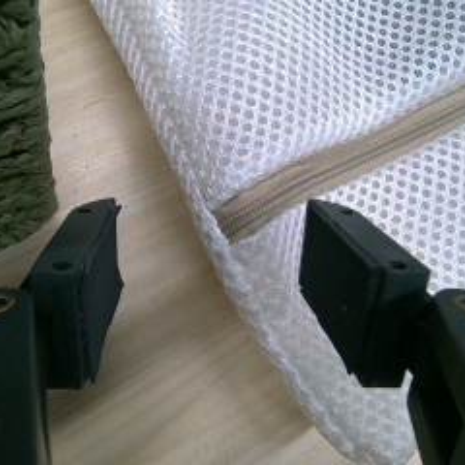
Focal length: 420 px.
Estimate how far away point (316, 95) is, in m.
0.15
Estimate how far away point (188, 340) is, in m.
0.14
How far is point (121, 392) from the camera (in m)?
0.13
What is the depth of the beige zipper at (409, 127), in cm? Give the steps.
Actual size ≈ 1.4 cm
Opposite edges: (403, 115), (419, 146)
Size in the image = √((419 - 403)² + (146 - 115)²) = 35 px
Depth = focal length · actual size / size in the image = 420 · 1.4 / 35 = 16.8 cm
